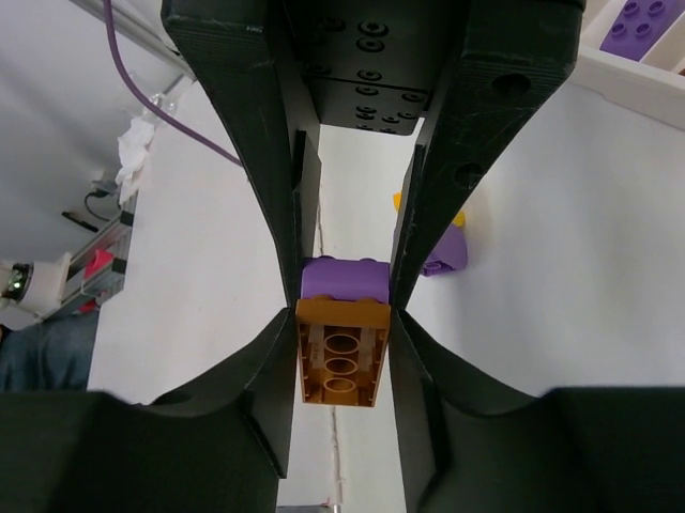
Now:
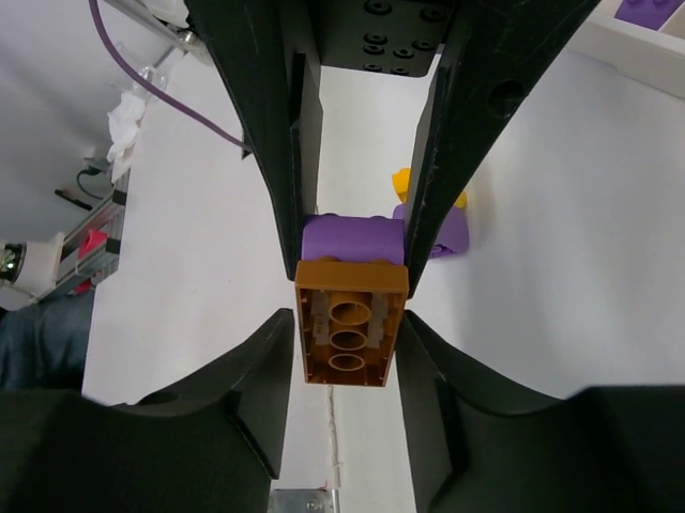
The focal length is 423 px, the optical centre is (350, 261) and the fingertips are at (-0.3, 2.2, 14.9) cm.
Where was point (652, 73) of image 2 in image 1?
[637, 100]
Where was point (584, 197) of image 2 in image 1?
[577, 216]
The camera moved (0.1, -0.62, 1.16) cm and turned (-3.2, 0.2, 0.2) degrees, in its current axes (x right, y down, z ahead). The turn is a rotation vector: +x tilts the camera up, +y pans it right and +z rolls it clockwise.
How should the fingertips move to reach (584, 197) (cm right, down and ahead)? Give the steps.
Same point in image 1: (577, 216)
Lens distortion: small
With the camera's turn undone = (577, 216) rotated by (3.2, -0.2, -0.2) degrees = (577, 191)
Shift in x = 577 - 584 = -7 px, too small to triangulate
Estimated depth: about 28.5 cm
Right of the camera: about 16.0 cm
Down from the camera: about -4.4 cm
Offset = (right, down, depth) - fingertips = (16.0, -4.4, 28.5) - (-0.3, 2.2, 14.9) = (16.3, -6.6, 13.6) cm
Would closing now pinch that exact spot? no
